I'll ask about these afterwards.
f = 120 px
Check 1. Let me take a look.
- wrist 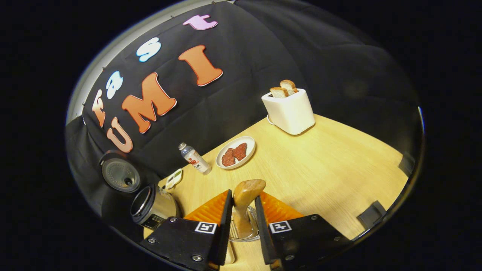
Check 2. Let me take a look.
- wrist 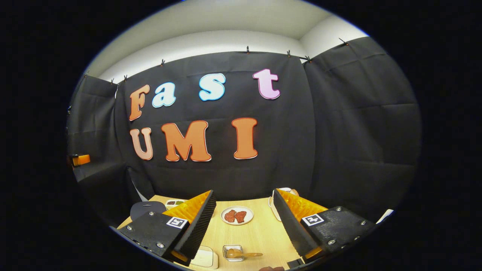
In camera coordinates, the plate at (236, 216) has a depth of 60 centimeters.
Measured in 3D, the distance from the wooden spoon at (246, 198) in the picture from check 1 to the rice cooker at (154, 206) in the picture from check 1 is 37 centimeters.
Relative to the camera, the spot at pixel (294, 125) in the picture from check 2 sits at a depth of 82 centimeters.
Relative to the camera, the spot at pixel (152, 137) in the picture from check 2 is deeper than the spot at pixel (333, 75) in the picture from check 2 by 19 centimeters.
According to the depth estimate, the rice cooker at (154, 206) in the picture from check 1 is 25 centimeters from the camera.
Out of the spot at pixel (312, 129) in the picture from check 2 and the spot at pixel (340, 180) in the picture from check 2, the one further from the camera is the spot at pixel (312, 129) in the picture from check 2.
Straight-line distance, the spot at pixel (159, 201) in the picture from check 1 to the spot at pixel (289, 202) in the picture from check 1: 42 centimeters.
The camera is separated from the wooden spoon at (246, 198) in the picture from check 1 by 12 centimeters.
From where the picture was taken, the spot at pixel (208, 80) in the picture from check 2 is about 75 centimeters away.
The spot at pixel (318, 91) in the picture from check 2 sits 74 centimeters from the camera.
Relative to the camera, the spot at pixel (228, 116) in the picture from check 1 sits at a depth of 71 centimeters.
